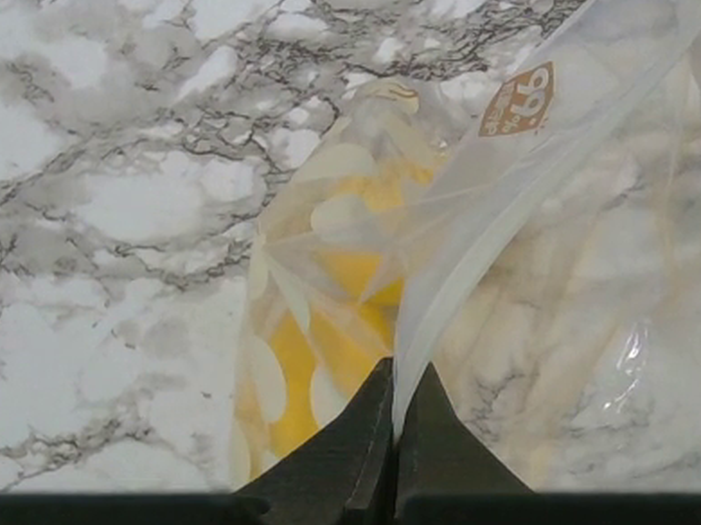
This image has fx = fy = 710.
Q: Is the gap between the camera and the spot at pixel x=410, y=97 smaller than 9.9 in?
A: nope
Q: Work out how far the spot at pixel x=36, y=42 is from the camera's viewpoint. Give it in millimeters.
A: That's 451 mm.
